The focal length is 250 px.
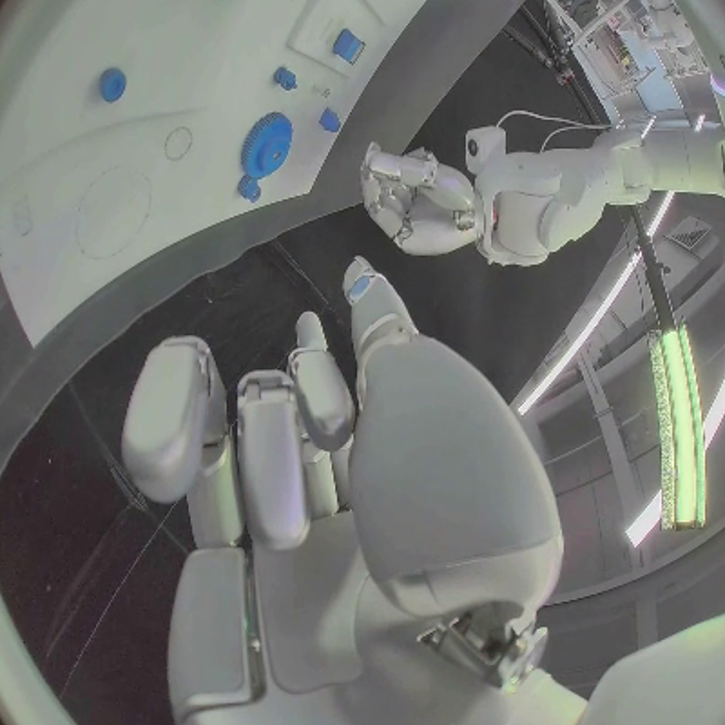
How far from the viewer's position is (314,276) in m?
1.064

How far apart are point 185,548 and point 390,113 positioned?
36.68 inches

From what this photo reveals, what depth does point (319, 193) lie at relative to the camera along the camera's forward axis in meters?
0.419

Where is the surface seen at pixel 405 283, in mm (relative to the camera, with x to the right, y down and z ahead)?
(191, -287, 1076)

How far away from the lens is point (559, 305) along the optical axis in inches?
39.55

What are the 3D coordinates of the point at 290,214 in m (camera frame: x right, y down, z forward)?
(-0.127, -0.206, 0.389)

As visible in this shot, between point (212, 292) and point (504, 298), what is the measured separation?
1234 millimetres

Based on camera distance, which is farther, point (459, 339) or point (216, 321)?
point (459, 339)

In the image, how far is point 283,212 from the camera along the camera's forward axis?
364 millimetres

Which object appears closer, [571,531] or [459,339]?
[459,339]

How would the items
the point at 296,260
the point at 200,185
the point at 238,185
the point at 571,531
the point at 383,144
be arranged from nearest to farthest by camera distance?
the point at 200,185
the point at 238,185
the point at 383,144
the point at 296,260
the point at 571,531

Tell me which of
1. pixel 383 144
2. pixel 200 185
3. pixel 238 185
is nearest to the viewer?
pixel 200 185

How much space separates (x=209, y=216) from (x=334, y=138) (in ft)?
0.695

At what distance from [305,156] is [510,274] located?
1053mm

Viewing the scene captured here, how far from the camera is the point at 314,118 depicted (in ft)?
0.792

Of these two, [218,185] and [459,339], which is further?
[459,339]

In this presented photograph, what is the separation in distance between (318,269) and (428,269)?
0.489 metres

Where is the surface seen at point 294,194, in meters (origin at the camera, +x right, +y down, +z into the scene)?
(-0.110, -0.212, 0.348)

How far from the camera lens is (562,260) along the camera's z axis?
3.048 feet

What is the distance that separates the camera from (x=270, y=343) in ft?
2.765

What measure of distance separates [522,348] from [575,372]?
7.084ft

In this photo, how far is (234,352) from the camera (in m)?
0.756

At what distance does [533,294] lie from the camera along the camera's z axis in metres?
1.009
